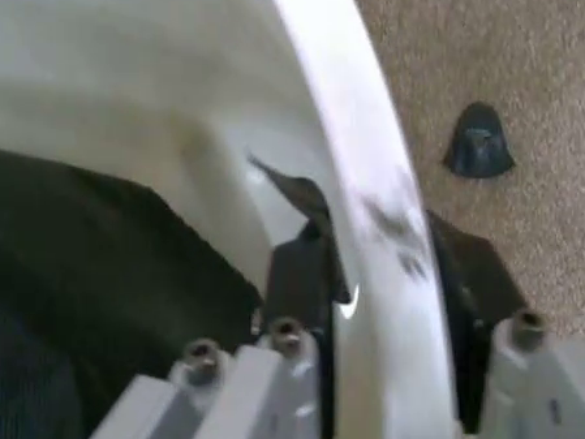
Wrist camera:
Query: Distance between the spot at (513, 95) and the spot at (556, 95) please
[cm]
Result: They're about 2.9cm apart.
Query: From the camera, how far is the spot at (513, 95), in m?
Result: I'd estimate 0.296m.
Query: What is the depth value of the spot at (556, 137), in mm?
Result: I'd estimate 289mm.
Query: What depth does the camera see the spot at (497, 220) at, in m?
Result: Roughly 0.299m.
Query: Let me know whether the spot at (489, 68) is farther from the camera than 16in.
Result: No.
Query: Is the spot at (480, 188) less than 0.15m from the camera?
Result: No.
